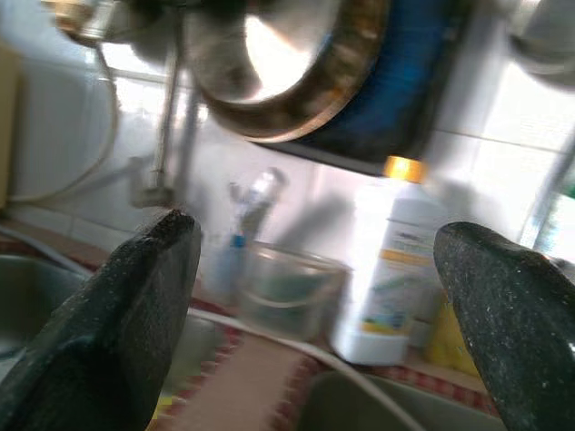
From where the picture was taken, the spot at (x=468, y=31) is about 43.6 cm away.
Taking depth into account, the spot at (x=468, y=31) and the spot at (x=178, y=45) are 37.3 cm apart.
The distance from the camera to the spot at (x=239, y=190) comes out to 42.8 cm.
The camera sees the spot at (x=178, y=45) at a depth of 49.8 cm.
